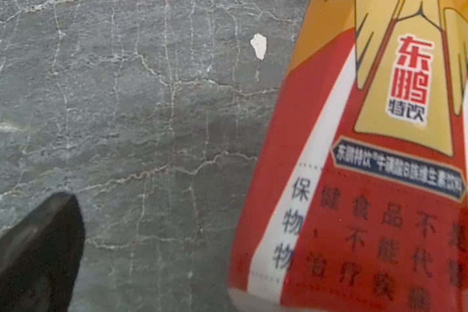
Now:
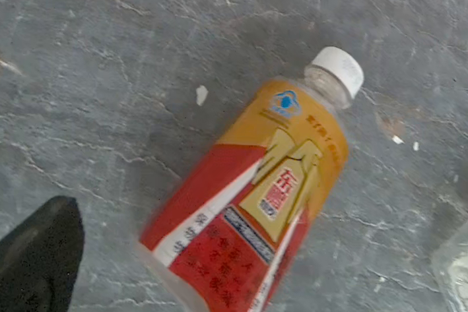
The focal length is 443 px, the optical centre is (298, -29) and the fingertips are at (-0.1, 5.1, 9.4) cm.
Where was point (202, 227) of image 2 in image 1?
[310, 199]
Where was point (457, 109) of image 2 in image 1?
out of view
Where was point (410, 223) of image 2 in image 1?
out of view
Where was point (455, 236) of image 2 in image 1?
out of view
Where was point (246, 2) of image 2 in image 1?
out of view
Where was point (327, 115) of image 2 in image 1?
out of view
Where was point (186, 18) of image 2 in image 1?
out of view
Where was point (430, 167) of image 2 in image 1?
out of view
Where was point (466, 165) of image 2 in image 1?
out of view
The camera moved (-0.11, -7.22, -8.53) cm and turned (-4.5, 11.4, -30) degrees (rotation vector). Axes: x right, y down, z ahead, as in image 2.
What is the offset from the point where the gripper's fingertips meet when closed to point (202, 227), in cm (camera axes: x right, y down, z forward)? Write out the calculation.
Same point in image 1: (310, 199)
Lens distortion: small
Corrected for the turn = (310, 199) rotated by (4.5, -11.4, 30) degrees = (118, 119)
Shift in y = 119 − 227 = -108 px
Pixels from centre = 119 − (-29) = 148 px
Depth = (focal length × move down − pixels from centre × move ahead) ÷ shift = (443 × (-7.22) − 148 × (-8.53)) ÷ (-108) = (-3198.46 − (-1262.44)) ÷ (-108) = -1936.02 ÷ (-108) = 17.9 cm
Right of the camera ≈ -3.9 cm
Down from the camera ≈ 9.7 cm
Offset = (right, down, depth) − fingertips = (-3.9, 9.7, 17.9) − (-0.1, 5.1, 9.4) = (-3.8, 4.6, 8.5) cm
Between the fingers? no
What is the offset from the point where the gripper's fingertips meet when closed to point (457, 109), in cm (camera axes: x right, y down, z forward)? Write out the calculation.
Same point in image 1: out of view, so can't triangulate
Depth ≈ 31.7 cm
Right of the camera ≈ 11.3 cm
Down from the camera ≈ 9.3 cm
Offset = (right, down, depth) − fingertips = (11.3, 9.3, 31.7) − (-0.1, 5.1, 9.4) = (11.4, 4.2, 22.3) cm
Between the fingers? no
